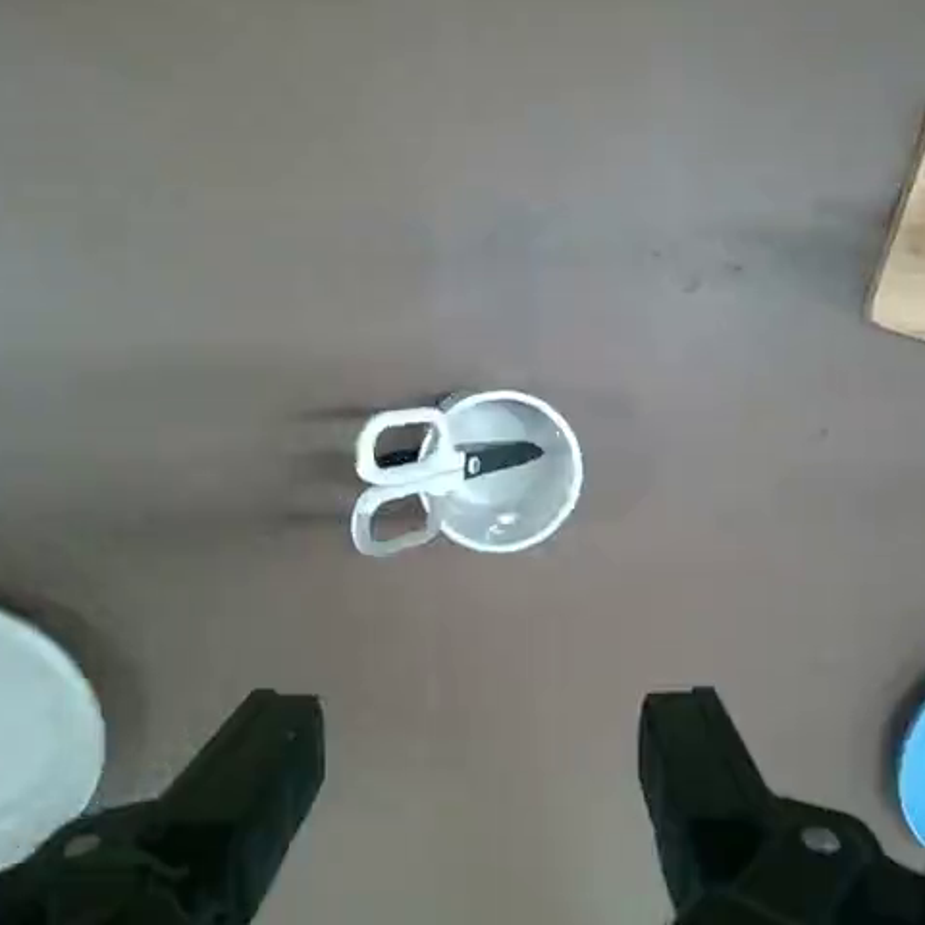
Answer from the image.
* **estimated depth of the white mug:** 48 cm
* **grip width for the white mug:** 9 cm
